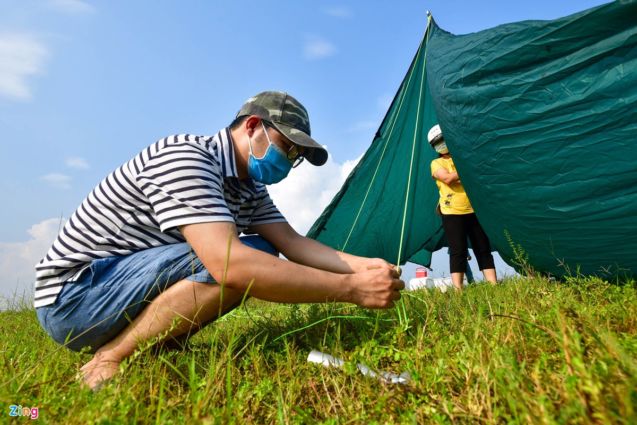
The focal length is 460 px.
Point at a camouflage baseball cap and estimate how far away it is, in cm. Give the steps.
Pixel: (286, 121)
Edges: (255, 95), (327, 156)
Size in the image = √((327 − 255)² + (156 − 95)²) = 94 px
Actual size ≈ 27.0 cm
Distance from the camera = focal length × actual size ÷ size in the image = 460 × 27.0 ÷ 94 = 132.1 cm
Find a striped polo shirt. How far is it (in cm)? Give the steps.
Pixel: (155, 206)
Edges: (36, 265), (235, 168)
Size in the image = √((235 − 36)² + (265 − 168)²) = 221 px
Actual size ≈ 54.4 cm
Distance from the camera = focal length × actual size ÷ size in the image = 460 × 54.4 ÷ 221 = 113.2 cm
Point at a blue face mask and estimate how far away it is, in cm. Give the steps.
Pixel: (268, 163)
Edges: (261, 122), (275, 182)
Size in the image = √((275 − 261)² + (182 − 122)²) = 62 px
Actual size ≈ 17.4 cm
Distance from the camera = focal length × actual size ÷ size in the image = 460 × 17.4 ÷ 62 = 129.1 cm
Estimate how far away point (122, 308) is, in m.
1.082
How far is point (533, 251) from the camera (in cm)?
170.8
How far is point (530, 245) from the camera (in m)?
1.701
